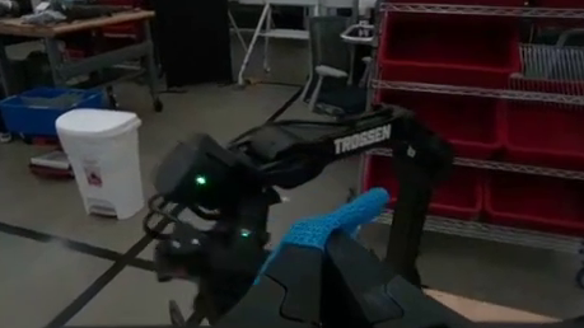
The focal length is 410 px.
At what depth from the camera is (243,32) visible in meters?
5.55

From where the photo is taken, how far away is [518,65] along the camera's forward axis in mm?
1762

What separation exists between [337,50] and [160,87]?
2.70 m

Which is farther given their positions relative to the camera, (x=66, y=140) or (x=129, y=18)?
(x=129, y=18)

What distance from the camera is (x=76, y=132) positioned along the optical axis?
2.27 meters

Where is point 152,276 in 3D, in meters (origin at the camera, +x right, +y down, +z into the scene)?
(-0.725, 0.583, 2.097)

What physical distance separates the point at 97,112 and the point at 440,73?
196.3 centimetres

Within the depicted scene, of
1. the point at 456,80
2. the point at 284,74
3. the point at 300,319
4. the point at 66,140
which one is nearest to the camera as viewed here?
the point at 300,319

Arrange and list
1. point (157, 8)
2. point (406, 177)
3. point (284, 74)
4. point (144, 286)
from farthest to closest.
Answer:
point (284, 74) > point (157, 8) > point (144, 286) > point (406, 177)

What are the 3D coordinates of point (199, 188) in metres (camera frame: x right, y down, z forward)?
(-0.092, 0.025, 0.406)

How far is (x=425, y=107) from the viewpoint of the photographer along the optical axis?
201.4 cm

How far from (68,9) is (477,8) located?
10.842 ft

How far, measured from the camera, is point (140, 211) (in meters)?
2.65

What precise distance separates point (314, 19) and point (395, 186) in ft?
5.86

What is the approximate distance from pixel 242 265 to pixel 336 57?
309.4 centimetres

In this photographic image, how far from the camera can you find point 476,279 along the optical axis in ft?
6.76

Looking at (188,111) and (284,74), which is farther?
(284,74)

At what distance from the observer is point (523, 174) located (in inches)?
80.57

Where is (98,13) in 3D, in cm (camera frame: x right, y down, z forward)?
(-172.8, -134.5, 363.6)

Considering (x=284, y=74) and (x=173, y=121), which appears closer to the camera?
(x=173, y=121)

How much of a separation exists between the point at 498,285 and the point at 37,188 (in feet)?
9.88

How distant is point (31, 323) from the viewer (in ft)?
5.91

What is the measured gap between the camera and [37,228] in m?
2.47
